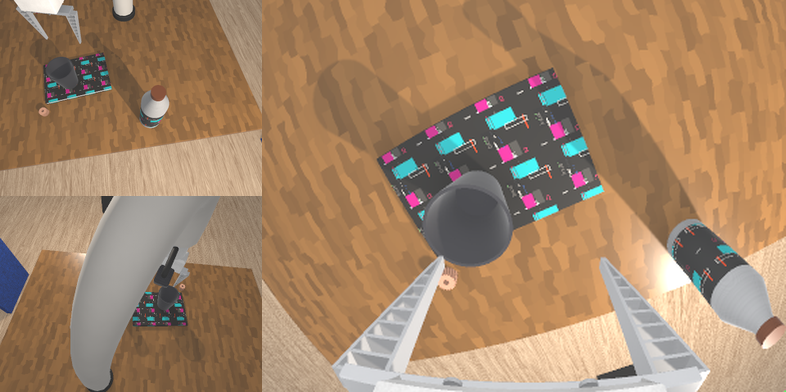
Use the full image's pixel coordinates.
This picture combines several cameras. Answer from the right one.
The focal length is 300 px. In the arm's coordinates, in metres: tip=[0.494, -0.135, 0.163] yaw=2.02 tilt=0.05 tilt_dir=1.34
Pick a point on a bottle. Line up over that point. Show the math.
Bottle: pixel (725, 280)
Where the gripper would land: (516, 171)
Gap right in the image ≈ 0.207 m
Gap up in the image ≈ -0.074 m
Image right, in the arm's axes = (cos(yaw), sin(yaw)) = (cos(2.02), sin(2.02)) = (-0.434, 0.901)
Image up, in the arm's axes = (-sin(yaw), cos(yaw)) = (-0.901, -0.434)
Move = gap right × image right + gap up × image up = 0.207 × (-0.434, 0.901) + (-0.074) × (-0.901, -0.434) = (-0.023, 0.219) m
Goal = tip + move = (0.494, -0.135) + (-0.023, 0.219) = (0.471, 0.084) m
Length of the move = √((-0.023)² + 0.219²) = 0.220 m
Lined up before the move (within 0.02 m)? 0.220 ≥ 0.02, so no
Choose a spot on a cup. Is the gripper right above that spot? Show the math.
Cup: pixel (469, 221)
Where the gripper would land: (516, 171)
Gap right in the image ≈ -0.050 m
Gap up in the image ≈ -0.049 m
Image right, in the arm's axes = (cos(yaw), sin(yaw)) = (cos(2.02), sin(2.02)) = (-0.434, 0.901)
Image up, in the arm's axes = (-sin(yaw), cos(yaw)) = (-0.901, -0.434)
Move = gap right × image right + gap up × image up = -0.050 × (-0.434, 0.901) + (-0.049) × (-0.901, -0.434) = (0.066, -0.024) m
Goal = tip + move = (0.494, -0.135) + (0.066, -0.024) = (0.560, -0.159) m
Length of the move = √(0.066² + (-0.024)²) = 0.070 m
Lined up (within 0.02 m)? 0.070 ≥ 0.02, so no
